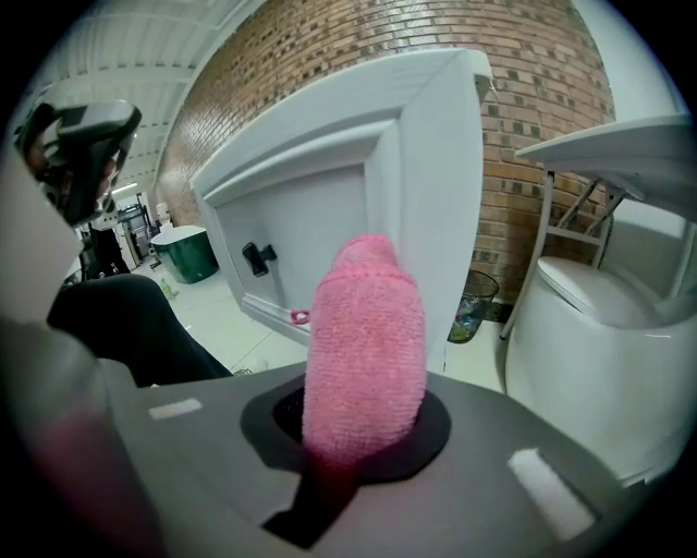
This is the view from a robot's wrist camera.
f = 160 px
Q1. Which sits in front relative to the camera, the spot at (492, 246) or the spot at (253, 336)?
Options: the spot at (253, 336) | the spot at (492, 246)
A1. the spot at (492, 246)

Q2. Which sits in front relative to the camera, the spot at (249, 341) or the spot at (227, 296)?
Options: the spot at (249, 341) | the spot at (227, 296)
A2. the spot at (249, 341)

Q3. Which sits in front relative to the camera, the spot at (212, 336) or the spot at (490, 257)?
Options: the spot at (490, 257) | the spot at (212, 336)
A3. the spot at (490, 257)

